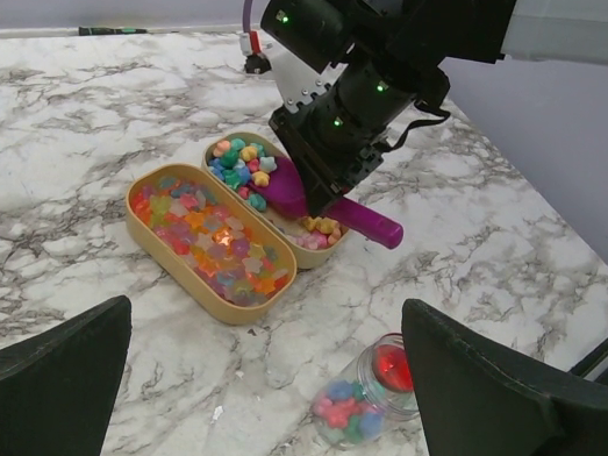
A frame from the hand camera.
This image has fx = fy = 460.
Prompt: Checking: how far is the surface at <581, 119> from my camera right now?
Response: 29.5 inches

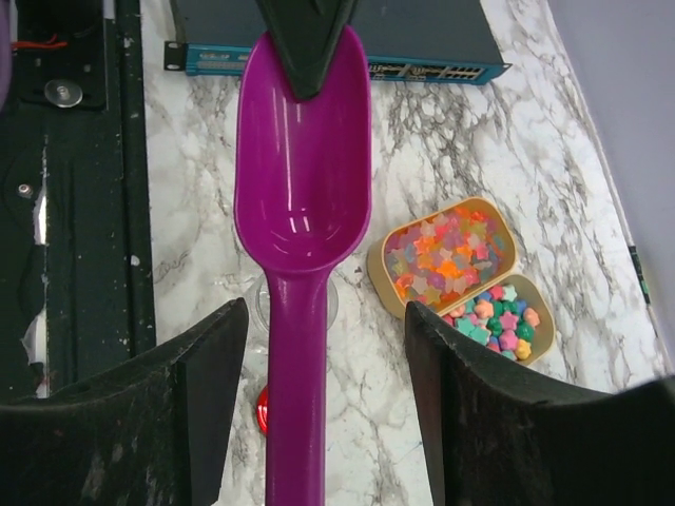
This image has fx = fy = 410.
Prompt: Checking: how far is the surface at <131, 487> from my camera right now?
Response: 2.8 inches

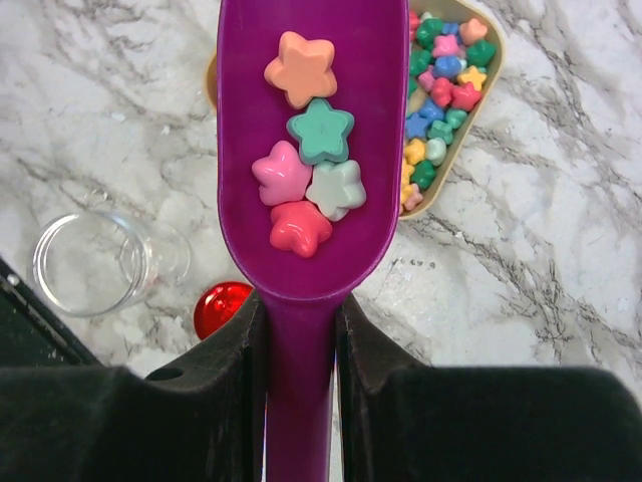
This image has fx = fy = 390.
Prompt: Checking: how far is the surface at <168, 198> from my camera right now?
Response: 13.5 inches

